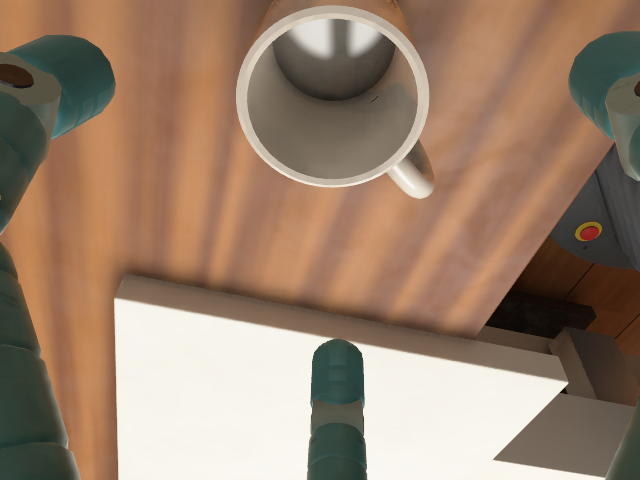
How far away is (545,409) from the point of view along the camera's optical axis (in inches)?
29.48

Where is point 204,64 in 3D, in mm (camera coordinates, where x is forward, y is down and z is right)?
(251, -88, -58)

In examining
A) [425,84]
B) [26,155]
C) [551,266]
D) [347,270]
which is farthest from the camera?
[551,266]

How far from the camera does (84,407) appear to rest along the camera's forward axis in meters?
0.460

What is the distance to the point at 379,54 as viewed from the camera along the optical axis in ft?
0.783

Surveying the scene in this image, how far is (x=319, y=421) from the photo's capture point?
0.157 meters

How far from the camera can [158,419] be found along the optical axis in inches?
16.61

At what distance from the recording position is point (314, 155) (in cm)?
21.5

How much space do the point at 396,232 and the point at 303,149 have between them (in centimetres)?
12.0

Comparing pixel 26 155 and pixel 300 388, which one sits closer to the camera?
pixel 26 155

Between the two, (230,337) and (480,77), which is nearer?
(480,77)

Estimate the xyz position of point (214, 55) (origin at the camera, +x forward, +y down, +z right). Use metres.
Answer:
(0.248, -0.091, -0.052)

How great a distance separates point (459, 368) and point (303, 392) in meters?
0.120

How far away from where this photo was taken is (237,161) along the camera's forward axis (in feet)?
0.939

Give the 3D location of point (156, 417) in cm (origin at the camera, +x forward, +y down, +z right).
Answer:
(42.0, 14.9, -13.7)

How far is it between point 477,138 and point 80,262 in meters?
0.267

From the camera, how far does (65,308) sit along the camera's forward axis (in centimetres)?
37.3

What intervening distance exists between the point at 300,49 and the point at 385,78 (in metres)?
0.043

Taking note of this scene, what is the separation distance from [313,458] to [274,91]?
15.5cm

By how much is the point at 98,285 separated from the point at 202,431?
16.3 cm

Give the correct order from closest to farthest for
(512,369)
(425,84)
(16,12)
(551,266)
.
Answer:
(425,84), (16,12), (512,369), (551,266)

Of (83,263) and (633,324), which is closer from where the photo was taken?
(83,263)

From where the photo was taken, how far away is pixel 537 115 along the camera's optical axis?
26.3 cm
